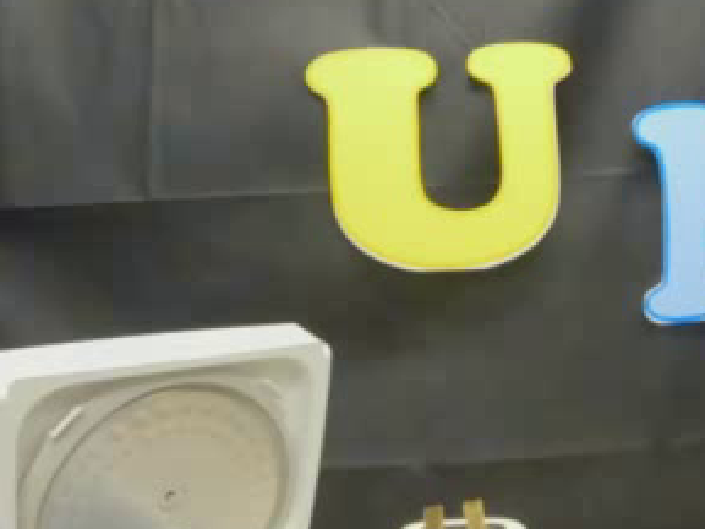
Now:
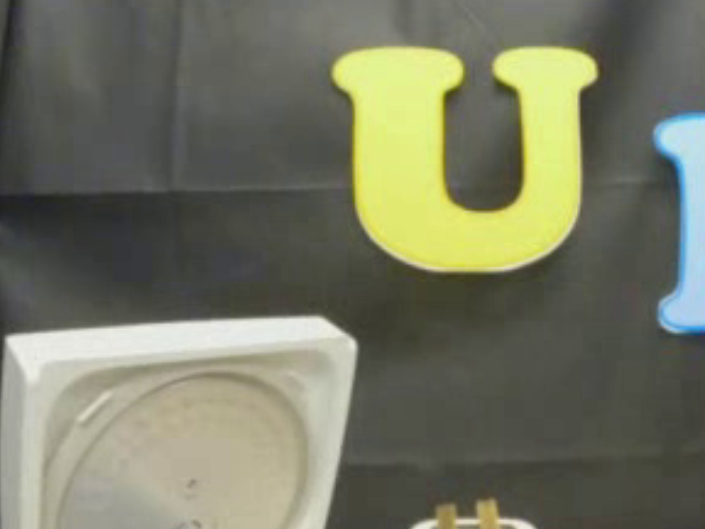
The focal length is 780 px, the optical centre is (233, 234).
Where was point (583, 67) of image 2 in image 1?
[557, 60]
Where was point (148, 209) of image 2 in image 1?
[125, 219]
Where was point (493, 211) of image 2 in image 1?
[472, 209]
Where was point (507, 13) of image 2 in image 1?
[479, 9]
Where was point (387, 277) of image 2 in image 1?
[368, 279]
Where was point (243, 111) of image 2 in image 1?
[217, 117]
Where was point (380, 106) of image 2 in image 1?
[354, 107]
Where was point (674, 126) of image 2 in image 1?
[652, 116]
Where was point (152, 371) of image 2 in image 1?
[123, 384]
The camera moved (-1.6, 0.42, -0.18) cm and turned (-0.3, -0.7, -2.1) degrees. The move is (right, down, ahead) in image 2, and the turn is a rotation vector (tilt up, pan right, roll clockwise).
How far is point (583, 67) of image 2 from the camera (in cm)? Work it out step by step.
Match in image 1: (557, 60)
Lens distortion: too large to triangulate
Depth: about 95.6 cm
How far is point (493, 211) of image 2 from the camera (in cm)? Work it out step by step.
Match in image 1: (472, 209)
Lens distortion: too large to triangulate
Depth: about 97.7 cm
